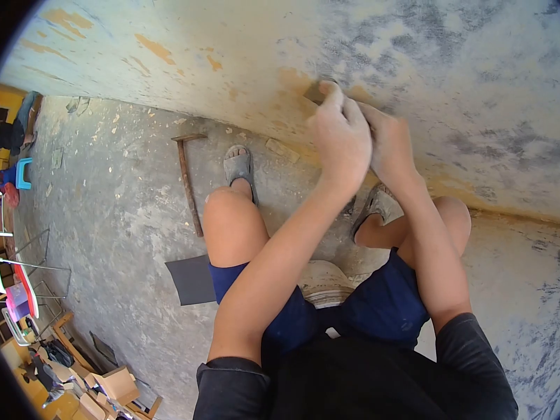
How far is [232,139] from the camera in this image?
0.811 metres

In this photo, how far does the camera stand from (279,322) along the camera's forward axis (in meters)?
0.335

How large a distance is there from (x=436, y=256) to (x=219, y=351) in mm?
328

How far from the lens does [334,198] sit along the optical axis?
24.1 cm

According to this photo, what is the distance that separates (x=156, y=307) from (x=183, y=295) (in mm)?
248

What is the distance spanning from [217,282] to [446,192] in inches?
25.77

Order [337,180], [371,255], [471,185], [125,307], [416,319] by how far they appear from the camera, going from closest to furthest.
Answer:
1. [337,180]
2. [416,319]
3. [471,185]
4. [371,255]
5. [125,307]

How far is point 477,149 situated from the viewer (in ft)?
0.731

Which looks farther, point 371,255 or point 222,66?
point 371,255

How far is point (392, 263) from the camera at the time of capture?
0.392 m

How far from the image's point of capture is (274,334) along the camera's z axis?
0.319 metres

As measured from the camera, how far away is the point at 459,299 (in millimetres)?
239

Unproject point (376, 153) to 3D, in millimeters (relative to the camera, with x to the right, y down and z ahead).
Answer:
(124, -74, 252)

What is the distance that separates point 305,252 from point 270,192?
22.70 inches

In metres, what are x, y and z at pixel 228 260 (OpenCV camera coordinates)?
(-0.076, 0.074, 0.305)

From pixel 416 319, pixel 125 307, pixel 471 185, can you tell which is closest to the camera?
pixel 416 319

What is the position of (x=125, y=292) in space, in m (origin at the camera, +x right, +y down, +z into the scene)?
(-0.890, 0.458, 0.919)

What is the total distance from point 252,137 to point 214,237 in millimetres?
592

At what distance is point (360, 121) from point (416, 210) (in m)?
0.143

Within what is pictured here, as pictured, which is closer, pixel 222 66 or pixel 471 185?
pixel 222 66

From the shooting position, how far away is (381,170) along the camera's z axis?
260 mm

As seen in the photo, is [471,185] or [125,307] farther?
[125,307]

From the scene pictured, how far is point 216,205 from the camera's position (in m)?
0.299
